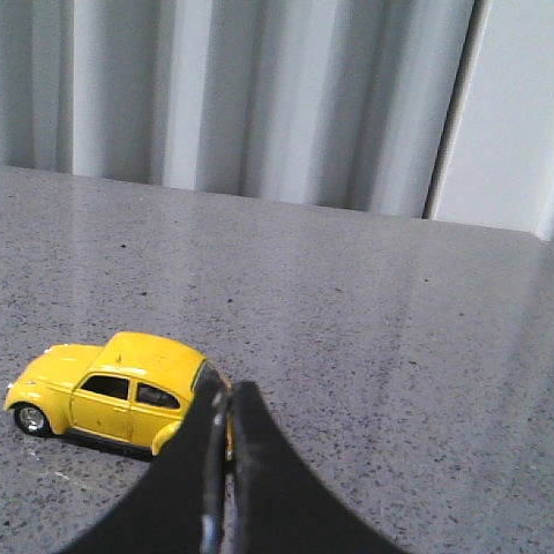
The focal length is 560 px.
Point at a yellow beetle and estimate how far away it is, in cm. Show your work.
Position in the image: (124, 391)
Endpoints: (97, 436), (114, 335)
Size in pixels = √((114 − 97)² + (436 − 335)²) = 102 px
Physical size ≈ 4.3 cm
Distance = focal length × physical size ÷ size in pixels = 560 × 4.3 ÷ 102 = 23.6 cm
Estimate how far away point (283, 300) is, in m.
0.404
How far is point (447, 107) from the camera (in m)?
0.623
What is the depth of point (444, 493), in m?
0.242
